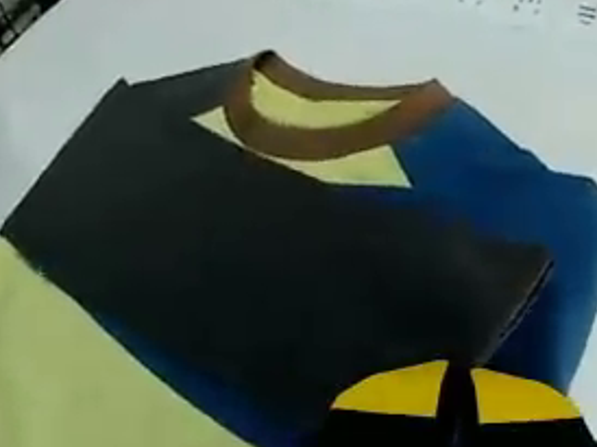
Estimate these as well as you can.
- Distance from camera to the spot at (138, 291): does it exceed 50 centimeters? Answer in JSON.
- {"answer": false}
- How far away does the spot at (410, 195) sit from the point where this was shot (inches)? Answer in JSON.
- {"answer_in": 7.8}
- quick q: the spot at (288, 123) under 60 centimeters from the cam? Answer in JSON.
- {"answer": true}
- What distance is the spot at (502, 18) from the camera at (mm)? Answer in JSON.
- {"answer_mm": 259}
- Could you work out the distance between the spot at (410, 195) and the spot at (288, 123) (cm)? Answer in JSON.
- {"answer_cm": 8.7}
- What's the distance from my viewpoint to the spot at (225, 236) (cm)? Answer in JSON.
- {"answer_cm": 21.8}
